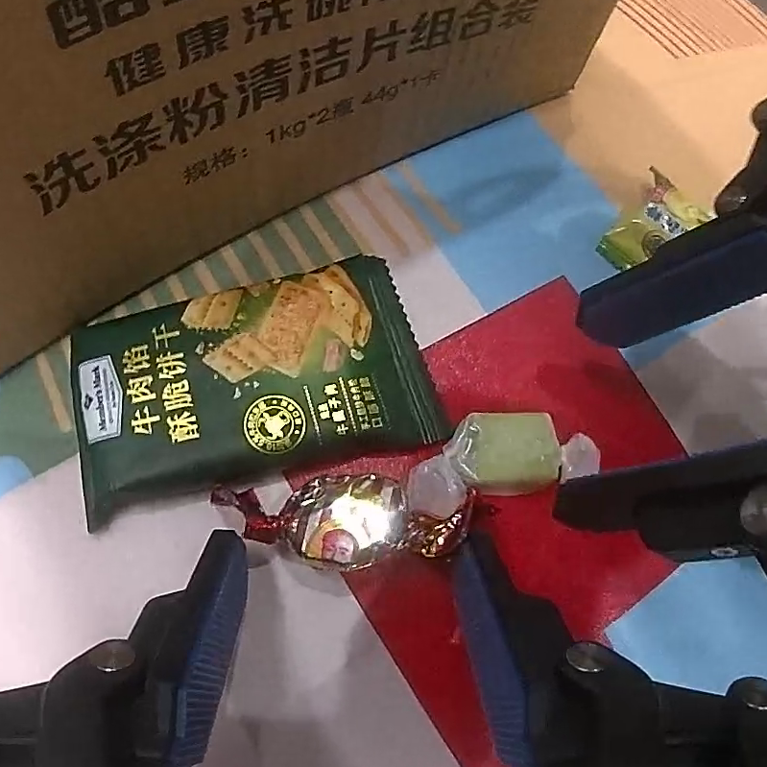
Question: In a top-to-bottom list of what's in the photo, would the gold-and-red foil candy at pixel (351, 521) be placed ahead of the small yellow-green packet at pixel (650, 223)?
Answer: no

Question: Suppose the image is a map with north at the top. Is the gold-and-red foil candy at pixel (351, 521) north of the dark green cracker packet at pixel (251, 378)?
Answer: no

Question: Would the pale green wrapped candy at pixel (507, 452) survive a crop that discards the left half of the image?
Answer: yes

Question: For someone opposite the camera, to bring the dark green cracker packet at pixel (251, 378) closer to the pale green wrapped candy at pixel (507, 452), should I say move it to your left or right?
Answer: left

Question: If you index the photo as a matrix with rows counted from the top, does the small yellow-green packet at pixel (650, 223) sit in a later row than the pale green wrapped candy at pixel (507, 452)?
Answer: no

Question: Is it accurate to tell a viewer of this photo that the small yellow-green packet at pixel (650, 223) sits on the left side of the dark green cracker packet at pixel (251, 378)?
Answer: no

